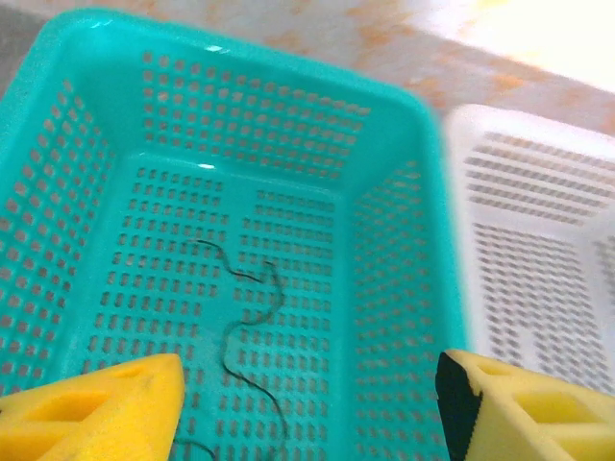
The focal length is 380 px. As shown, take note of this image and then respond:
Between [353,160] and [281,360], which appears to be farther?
[353,160]

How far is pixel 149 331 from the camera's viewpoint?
0.259 m

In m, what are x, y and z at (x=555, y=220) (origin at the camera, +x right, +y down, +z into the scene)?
(0.266, -0.012, 0.394)

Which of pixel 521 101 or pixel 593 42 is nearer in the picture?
pixel 593 42

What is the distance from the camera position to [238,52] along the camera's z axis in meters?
0.254

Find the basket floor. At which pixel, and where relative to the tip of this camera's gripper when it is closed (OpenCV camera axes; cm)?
(155,212), offset (-11.8, -4.9, 20.4)

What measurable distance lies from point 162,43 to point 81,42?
0.047 m

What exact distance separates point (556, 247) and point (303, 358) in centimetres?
30.1

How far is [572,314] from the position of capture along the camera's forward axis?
363 millimetres

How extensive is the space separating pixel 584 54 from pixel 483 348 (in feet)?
0.974

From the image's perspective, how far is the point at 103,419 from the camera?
0.062 metres

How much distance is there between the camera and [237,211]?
1.038 feet

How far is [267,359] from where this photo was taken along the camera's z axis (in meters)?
0.273

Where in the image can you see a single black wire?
[254,322]

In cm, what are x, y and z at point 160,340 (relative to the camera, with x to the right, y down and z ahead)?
(-9.8, 7.5, 25.9)

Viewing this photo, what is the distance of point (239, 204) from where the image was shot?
0.320 meters

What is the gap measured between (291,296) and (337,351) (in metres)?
0.055

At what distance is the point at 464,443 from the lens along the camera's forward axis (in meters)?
0.078

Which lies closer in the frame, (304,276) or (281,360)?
(281,360)
